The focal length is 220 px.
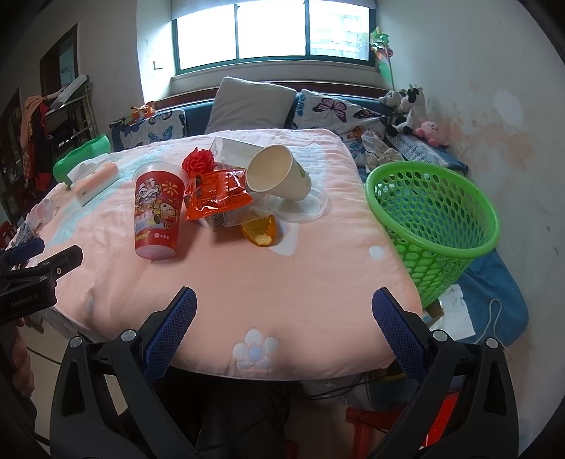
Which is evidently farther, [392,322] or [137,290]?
[137,290]

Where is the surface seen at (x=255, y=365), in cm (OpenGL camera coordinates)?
(-2.8, -13.2, -17.7)

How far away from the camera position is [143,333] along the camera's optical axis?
0.066 meters

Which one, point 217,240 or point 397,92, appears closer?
point 217,240

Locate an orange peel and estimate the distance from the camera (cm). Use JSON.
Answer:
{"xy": [260, 230], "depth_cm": 27.9}

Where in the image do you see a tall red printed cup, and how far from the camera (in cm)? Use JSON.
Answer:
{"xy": [157, 212], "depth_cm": 23.7}

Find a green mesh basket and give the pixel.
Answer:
[434,215]

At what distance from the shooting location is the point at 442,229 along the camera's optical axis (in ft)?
1.394

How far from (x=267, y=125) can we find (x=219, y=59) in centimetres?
128.7

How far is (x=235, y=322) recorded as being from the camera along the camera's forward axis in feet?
0.661

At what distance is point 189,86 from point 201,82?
0.428ft

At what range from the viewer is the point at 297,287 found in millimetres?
233

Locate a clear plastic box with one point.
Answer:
(237,152)

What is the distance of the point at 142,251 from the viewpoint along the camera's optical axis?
23.0cm

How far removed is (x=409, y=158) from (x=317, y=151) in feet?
2.726

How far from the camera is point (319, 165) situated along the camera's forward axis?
46.2cm

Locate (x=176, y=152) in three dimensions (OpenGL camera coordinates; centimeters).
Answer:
(-32.8, 22.9, -57.9)

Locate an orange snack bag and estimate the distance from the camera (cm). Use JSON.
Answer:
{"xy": [219, 196], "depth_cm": 25.2}

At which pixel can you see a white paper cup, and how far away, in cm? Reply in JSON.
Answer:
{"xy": [279, 173], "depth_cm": 29.3}

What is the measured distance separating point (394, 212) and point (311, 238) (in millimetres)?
285

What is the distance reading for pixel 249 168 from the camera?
12.11 inches

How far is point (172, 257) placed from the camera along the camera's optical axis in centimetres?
26.3

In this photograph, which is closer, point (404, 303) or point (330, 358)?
point (330, 358)
